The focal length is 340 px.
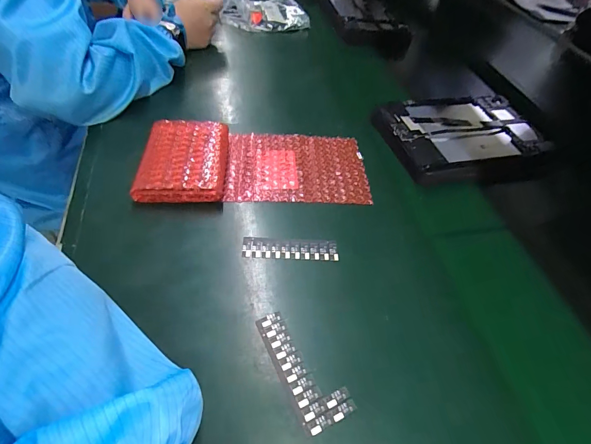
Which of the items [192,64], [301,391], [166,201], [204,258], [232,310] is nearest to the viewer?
[301,391]

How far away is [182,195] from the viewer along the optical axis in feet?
1.211

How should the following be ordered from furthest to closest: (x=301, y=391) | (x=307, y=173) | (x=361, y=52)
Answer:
1. (x=361, y=52)
2. (x=307, y=173)
3. (x=301, y=391)

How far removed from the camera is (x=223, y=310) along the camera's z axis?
1.015ft

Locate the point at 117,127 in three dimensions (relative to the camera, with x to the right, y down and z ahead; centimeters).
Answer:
(-25.0, -13.2, 47.4)

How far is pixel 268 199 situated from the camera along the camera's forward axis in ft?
1.296

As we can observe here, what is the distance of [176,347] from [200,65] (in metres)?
0.514

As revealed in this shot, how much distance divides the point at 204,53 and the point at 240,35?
4.46 inches

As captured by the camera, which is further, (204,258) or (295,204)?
(295,204)

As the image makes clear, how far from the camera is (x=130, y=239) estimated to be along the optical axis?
0.358 meters

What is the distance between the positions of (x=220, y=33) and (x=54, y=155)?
1.305 feet

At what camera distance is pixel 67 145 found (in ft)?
2.028

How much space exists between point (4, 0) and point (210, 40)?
0.325 m

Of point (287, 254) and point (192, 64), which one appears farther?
point (192, 64)

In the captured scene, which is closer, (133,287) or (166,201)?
(133,287)

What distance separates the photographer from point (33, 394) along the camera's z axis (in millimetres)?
211

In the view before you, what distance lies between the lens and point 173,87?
56.2 cm

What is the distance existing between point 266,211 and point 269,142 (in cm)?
11.8

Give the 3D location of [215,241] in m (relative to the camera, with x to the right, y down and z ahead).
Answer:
(-0.084, 0.020, 0.354)

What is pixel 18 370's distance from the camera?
21.2cm

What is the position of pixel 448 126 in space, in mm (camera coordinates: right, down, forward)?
(228, -142, 500)

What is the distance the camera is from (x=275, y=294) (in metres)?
0.320

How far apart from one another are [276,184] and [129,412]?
0.888 feet
